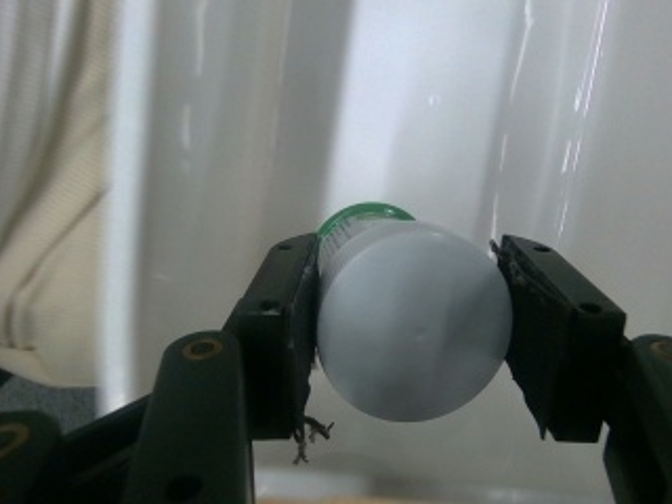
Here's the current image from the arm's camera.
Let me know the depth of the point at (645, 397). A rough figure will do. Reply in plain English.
Relative to the camera, the point at (645, 397) sits at a depth of 6 cm.
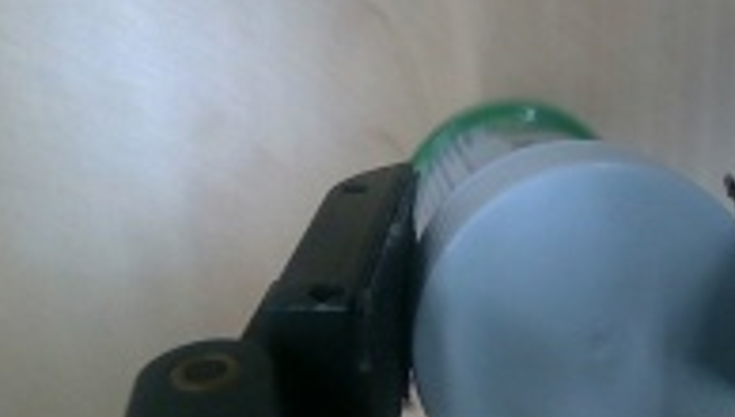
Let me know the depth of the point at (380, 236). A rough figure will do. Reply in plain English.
Relative to the camera, the point at (380, 236) sits at a depth of 9 cm.
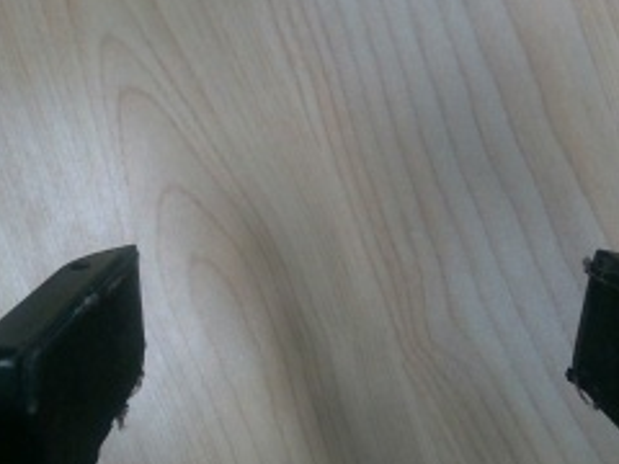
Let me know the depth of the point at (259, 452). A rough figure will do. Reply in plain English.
Relative to the camera, the point at (259, 452) sits at a depth of 16 cm.
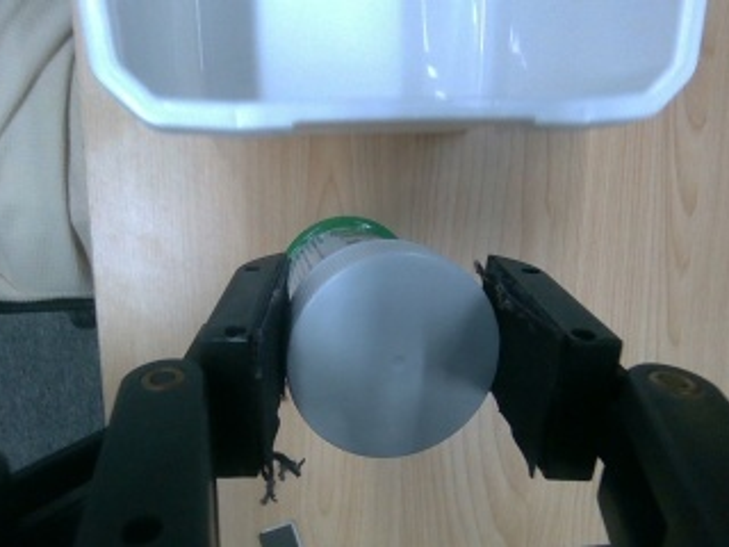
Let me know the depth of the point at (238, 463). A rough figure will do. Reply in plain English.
Relative to the camera, the point at (238, 463) sits at a depth of 8 cm.
